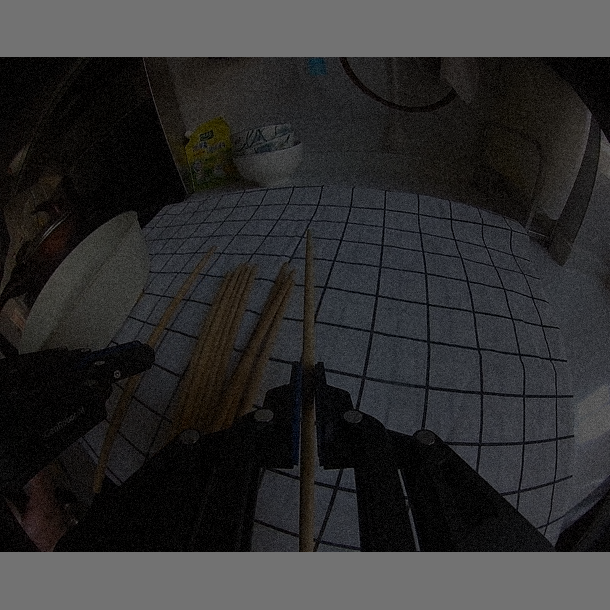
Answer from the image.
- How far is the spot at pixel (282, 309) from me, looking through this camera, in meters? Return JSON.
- {"value_m": 0.202}
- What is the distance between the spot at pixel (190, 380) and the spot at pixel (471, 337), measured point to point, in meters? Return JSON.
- {"value_m": 0.231}
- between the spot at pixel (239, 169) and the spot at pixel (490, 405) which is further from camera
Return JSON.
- {"value": "spot at pixel (239, 169)"}
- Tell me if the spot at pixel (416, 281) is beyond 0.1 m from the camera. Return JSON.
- {"value": true}
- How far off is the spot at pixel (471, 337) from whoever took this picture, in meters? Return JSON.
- {"value_m": 0.160}
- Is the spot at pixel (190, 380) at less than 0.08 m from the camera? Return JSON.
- {"value": false}
